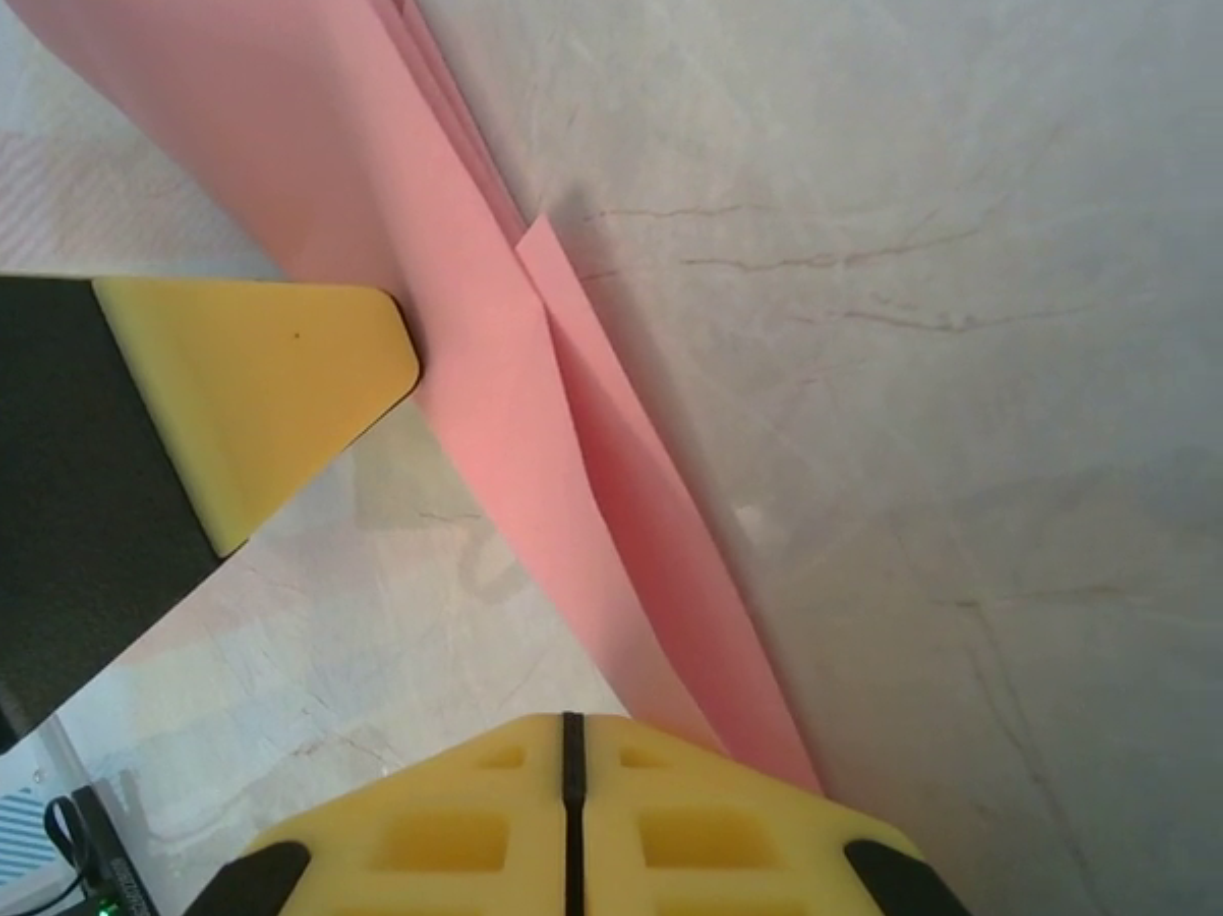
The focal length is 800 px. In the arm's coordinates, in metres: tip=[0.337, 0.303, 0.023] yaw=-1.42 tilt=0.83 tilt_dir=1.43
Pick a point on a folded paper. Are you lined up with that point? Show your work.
Folded paper: pixel (534, 432)
Where the gripper would land if lowered vertically: (631, 723)
Gap right in the picture ≈ -0.016 m
Gap up in the picture ≈ 0.035 m
Picture right, in the arm's axes = (cos(yaw), sin(yaw)) = (cos(-1.42), sin(-1.42)) = (0.150, -0.989)
Picture up, in the arm's axes = (-sin(yaw), cos(yaw)) = (0.989, 0.150)
Move = gap right · picture right + gap up · picture up = -0.016 · (0.150, -0.989) + 0.035 · (0.989, 0.150) = (0.032, 0.021) m
Goal = tip + move = (0.337, 0.303) + (0.032, 0.021) = (0.369, 0.324) m
Distance to move = √(0.032² + 0.021²) = 0.038 m
Lined up (within 0.02 m)? 0.038 ≥ 0.02, so no
